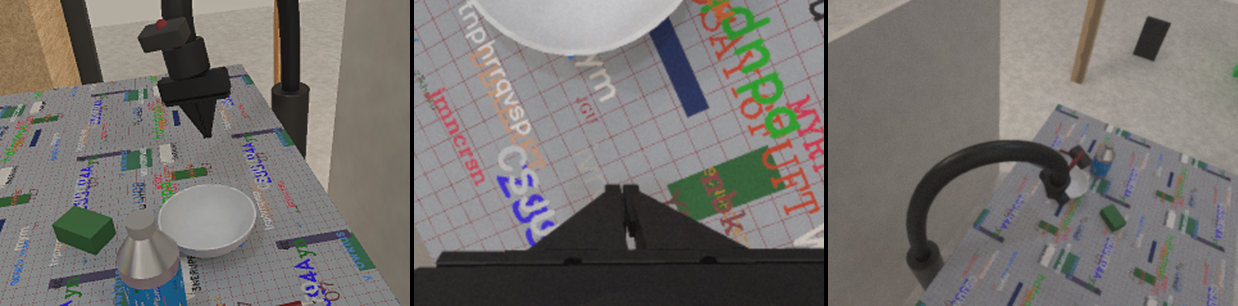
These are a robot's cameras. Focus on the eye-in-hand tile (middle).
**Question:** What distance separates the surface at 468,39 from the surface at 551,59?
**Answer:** Roughly 0.057 metres in a straight line.

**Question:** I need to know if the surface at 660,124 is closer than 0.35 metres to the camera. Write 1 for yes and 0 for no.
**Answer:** 1

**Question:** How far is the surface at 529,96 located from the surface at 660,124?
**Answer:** My estimate is 0.085 metres.

